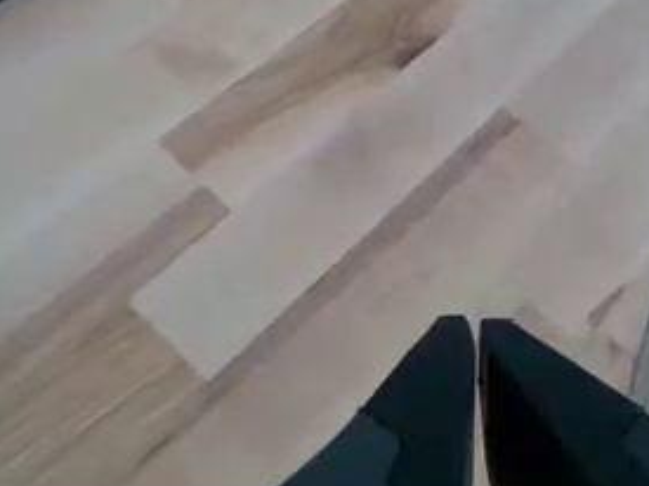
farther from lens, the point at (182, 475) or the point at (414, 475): the point at (182, 475)
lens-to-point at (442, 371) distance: 84 millimetres
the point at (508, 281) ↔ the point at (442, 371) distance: 233 millimetres
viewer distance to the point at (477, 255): 311 millimetres
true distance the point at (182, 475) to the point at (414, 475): 226 millimetres
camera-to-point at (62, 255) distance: 300 millimetres
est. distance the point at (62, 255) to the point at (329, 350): 106 millimetres
